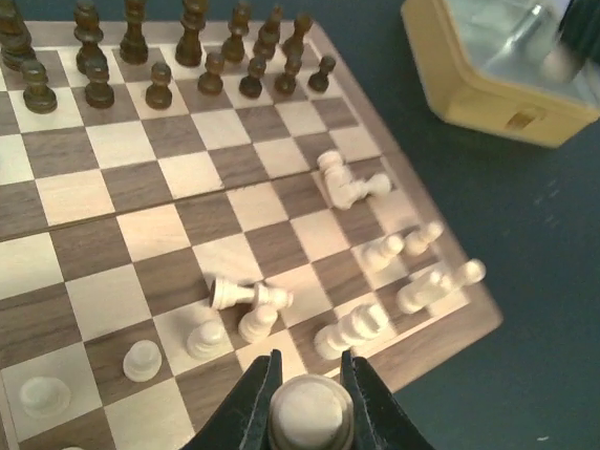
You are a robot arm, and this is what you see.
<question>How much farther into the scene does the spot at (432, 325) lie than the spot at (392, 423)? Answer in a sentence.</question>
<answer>I'd say 0.189 m.</answer>
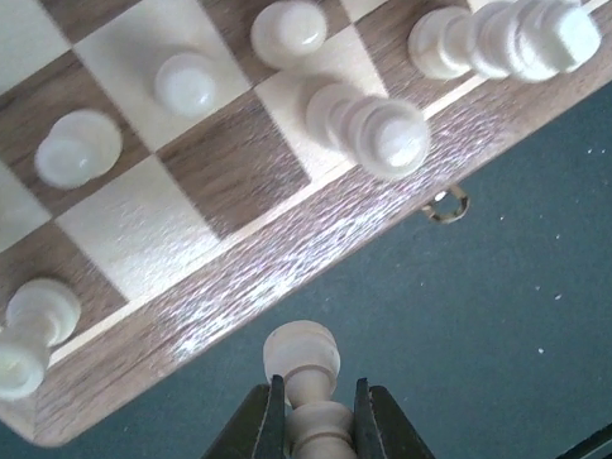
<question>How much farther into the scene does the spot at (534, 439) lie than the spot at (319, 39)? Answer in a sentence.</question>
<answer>I'd say 0.121 m.</answer>
